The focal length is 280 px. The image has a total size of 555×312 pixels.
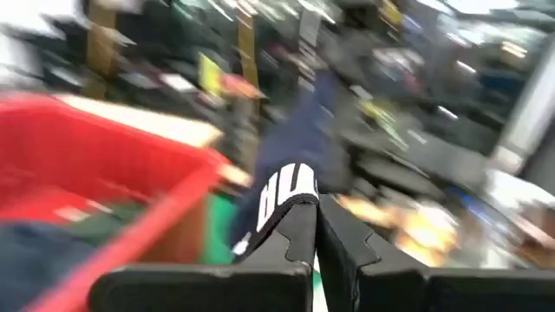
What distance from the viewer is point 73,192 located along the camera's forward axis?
1.976 ft

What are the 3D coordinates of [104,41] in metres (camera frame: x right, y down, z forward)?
(-1.468, -0.985, 2.323)

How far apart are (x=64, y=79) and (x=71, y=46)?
0.280 meters

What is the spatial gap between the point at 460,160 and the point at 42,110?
3.977ft

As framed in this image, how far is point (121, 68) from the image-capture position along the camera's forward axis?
233.1 centimetres

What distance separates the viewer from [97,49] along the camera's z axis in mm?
2332

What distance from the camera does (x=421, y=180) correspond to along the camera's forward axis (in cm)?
88.3

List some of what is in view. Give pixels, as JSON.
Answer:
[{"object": "white lettering", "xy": [282, 198]}]

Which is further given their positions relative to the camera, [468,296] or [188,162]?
[188,162]

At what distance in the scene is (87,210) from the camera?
56.7cm

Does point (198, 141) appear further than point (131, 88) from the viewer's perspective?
No

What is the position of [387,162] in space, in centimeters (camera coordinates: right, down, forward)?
(36.6, 1.3, 95.5)

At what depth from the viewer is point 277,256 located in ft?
0.200

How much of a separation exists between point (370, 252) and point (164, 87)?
7.742 feet

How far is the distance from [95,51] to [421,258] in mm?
2774

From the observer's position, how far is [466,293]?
3.4 centimetres

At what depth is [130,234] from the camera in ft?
0.984

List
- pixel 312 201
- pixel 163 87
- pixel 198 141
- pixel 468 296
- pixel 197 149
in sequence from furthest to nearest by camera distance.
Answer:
pixel 163 87 → pixel 198 141 → pixel 197 149 → pixel 312 201 → pixel 468 296
